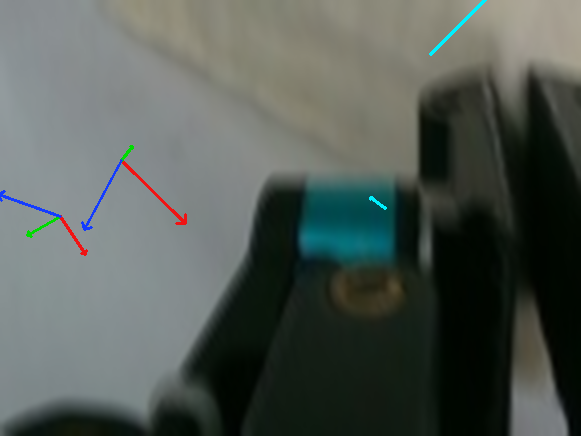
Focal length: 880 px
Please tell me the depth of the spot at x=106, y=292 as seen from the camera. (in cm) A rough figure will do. 15cm
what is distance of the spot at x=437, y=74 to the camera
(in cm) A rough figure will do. 13cm
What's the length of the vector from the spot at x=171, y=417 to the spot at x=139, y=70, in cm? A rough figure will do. 11cm
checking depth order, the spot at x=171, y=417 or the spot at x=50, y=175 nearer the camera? the spot at x=171, y=417
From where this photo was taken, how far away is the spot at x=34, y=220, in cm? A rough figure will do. 16cm
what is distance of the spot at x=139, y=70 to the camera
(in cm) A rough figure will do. 17cm
